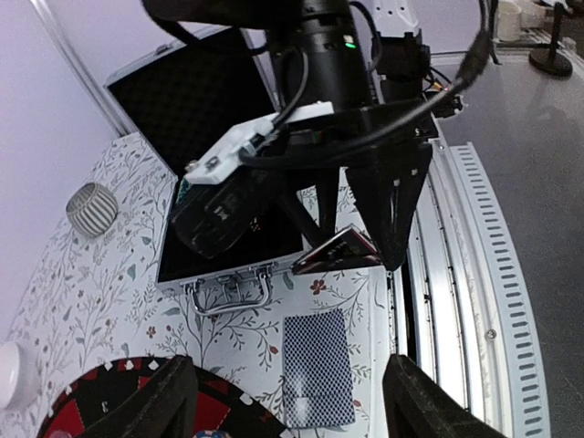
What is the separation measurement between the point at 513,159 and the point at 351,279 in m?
0.298

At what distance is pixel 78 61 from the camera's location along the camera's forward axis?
65.8 centimetres

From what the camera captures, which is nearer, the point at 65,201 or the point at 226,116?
the point at 226,116

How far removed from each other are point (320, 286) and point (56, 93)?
811 mm

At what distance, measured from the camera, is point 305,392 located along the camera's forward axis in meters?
0.269

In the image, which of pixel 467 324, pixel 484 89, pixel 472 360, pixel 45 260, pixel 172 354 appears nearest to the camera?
pixel 472 360

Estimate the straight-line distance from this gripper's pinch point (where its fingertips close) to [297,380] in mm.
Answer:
215

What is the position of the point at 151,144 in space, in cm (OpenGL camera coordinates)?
(-21.1, 10.7, -43.5)

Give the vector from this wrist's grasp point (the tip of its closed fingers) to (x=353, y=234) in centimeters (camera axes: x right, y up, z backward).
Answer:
(4.3, 3.8, -11.4)

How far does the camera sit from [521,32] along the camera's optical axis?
1.910 ft

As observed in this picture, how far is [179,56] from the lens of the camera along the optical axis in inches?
13.01

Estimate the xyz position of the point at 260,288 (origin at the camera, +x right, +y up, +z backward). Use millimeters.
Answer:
(-35, -88, -362)

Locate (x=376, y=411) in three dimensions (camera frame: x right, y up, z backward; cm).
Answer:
(8.0, -18.2, -24.1)

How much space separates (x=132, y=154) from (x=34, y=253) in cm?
34.5

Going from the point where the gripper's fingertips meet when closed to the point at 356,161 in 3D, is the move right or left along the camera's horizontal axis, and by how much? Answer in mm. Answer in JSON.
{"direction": "right", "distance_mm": 30}

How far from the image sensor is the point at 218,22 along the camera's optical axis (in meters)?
0.121

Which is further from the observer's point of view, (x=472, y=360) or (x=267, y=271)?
(x=267, y=271)

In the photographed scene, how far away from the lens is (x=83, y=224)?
1.604ft

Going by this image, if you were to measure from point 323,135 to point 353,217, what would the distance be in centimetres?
25.3

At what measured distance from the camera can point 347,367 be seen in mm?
271

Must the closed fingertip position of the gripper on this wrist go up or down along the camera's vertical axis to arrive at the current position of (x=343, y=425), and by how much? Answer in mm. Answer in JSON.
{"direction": "down", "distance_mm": 144}

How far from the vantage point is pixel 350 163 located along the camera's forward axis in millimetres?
142

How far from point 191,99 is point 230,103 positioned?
54 mm

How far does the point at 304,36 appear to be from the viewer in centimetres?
14.5

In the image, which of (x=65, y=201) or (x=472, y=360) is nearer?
(x=472, y=360)

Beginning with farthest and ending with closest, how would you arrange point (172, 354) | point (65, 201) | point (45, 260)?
point (65, 201) → point (45, 260) → point (172, 354)

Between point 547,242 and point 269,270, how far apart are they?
335mm
